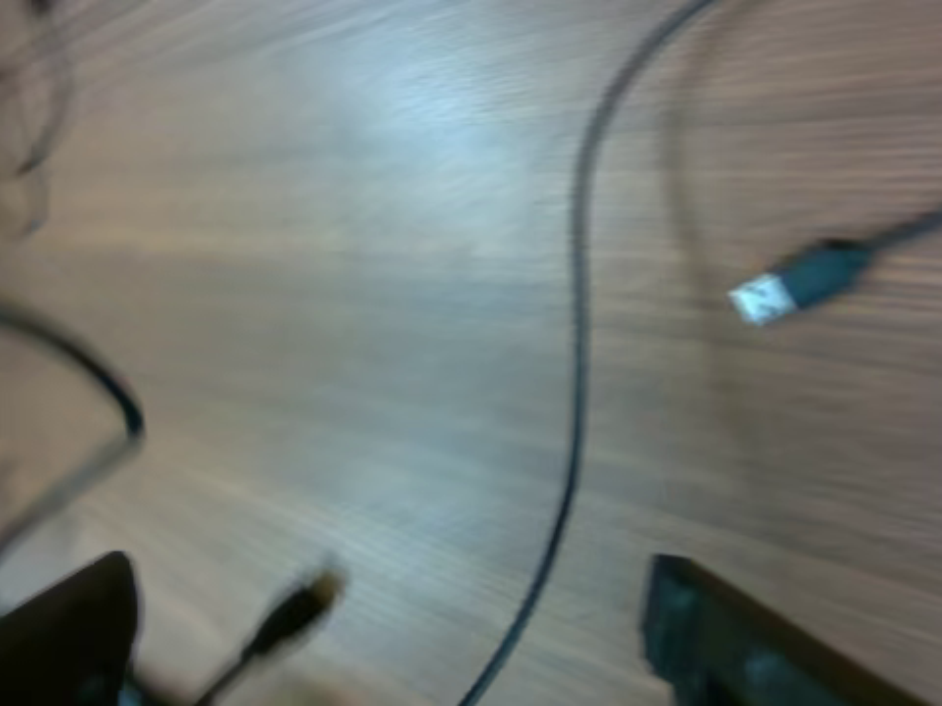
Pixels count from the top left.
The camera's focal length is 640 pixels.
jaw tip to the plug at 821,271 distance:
0.163 m
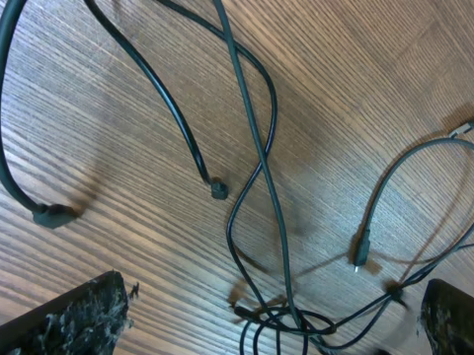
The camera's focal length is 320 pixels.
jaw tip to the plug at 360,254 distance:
0.199 m
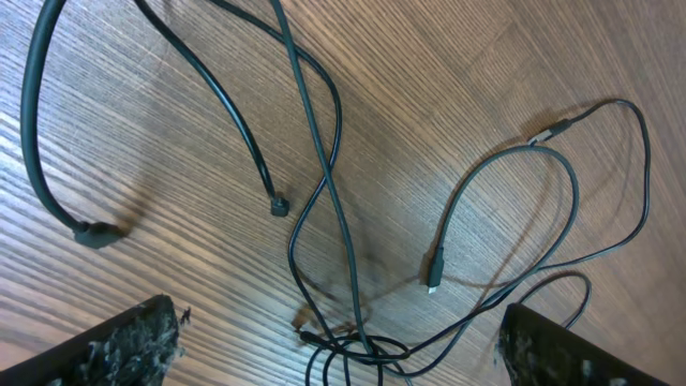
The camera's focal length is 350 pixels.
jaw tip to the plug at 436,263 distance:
0.194 m
